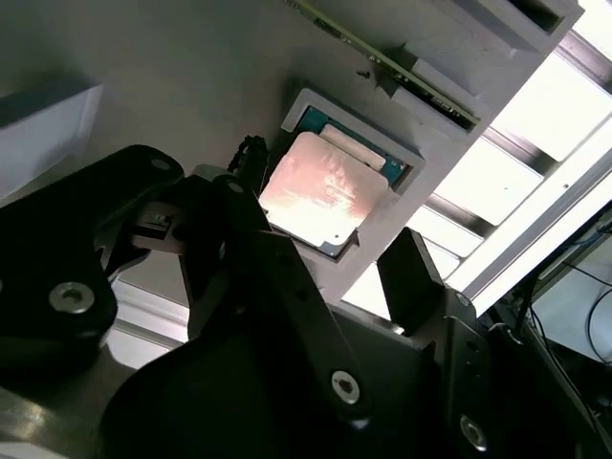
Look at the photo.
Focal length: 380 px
Going by depth from the camera, is pixel (x=213, y=103) the nearer one relative to the thin green board at (x=382, y=57)? no
Which of pixel (x=566, y=150) or pixel (x=431, y=51) is the shorter distance from the camera? Pixel (x=431, y=51).
How far apart are pixel (x=566, y=210) and the thin green board at (x=382, y=57) in real space, point to point? Just about 12.7 centimeters.
Need the farther of pixel (x=536, y=295) and pixel (x=207, y=169) from the camera. I'd go with pixel (x=536, y=295).
Pick the farther one: pixel (x=566, y=210) or pixel (x=529, y=347). Pixel (x=566, y=210) is more distant.
